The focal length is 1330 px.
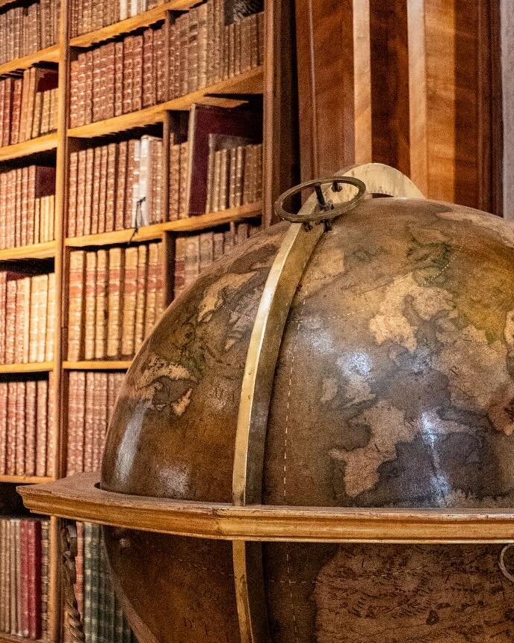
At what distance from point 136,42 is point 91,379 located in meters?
1.10

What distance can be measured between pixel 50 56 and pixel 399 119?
6.29 ft

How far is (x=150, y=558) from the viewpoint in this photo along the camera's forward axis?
172 centimetres

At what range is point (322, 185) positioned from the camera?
6.41ft

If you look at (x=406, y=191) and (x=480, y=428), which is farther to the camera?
(x=406, y=191)

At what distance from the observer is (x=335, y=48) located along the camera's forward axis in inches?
128

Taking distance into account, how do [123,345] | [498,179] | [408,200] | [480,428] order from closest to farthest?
[480,428]
[408,200]
[498,179]
[123,345]

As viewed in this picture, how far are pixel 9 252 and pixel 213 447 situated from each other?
10.7ft

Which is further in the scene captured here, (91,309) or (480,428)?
(91,309)

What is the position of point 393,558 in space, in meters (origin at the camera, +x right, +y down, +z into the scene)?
(0.16, 0.27, 1.54)

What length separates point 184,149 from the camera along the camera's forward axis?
4.06 metres

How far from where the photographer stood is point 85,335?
4.37 m

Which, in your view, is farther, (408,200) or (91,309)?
(91,309)

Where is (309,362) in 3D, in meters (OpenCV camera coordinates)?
(0.06, 0.05, 1.62)

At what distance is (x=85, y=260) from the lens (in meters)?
4.41

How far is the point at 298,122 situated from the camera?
360 cm

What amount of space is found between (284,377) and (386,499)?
0.20 metres

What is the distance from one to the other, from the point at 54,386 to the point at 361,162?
5.36 feet

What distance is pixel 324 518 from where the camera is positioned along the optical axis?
148 cm

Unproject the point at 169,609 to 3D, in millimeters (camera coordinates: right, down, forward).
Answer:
(-113, 373, 1706)

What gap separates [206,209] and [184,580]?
93.1 inches

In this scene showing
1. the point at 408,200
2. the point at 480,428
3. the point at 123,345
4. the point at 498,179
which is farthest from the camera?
the point at 123,345

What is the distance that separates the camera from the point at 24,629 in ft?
15.0
